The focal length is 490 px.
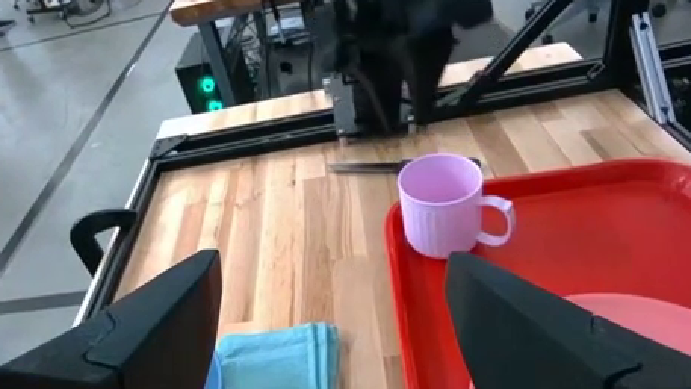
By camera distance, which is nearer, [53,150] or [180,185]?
[180,185]

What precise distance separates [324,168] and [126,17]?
4.935 meters

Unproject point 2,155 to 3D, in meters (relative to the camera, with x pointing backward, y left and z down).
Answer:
(-2.918, 2.204, -0.252)

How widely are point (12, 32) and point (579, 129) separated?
5964mm

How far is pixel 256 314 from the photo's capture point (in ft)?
1.799

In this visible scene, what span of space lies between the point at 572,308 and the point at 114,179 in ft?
8.854

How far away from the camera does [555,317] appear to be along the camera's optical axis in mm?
77

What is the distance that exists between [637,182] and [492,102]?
0.249m

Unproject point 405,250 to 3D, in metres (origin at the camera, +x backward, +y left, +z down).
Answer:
(-0.582, -0.069, 0.065)

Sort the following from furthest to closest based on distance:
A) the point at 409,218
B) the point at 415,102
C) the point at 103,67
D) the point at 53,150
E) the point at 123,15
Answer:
the point at 123,15, the point at 103,67, the point at 53,150, the point at 409,218, the point at 415,102

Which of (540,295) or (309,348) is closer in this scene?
(540,295)

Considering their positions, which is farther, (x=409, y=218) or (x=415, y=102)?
(x=409, y=218)

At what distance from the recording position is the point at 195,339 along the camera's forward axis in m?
0.087

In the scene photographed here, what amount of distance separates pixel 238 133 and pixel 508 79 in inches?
18.06

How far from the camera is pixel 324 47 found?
1.641 ft

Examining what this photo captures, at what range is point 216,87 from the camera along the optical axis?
2224 mm

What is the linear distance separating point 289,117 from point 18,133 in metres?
3.117

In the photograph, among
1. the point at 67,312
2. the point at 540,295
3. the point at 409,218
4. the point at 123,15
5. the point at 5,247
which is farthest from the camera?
the point at 123,15

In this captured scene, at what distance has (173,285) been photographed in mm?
83

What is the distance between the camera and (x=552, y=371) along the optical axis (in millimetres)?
74

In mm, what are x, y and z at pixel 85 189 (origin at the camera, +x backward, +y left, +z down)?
(-2430, 1361, -23)

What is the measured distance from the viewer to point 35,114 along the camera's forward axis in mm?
3316

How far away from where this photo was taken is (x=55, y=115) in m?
3.237
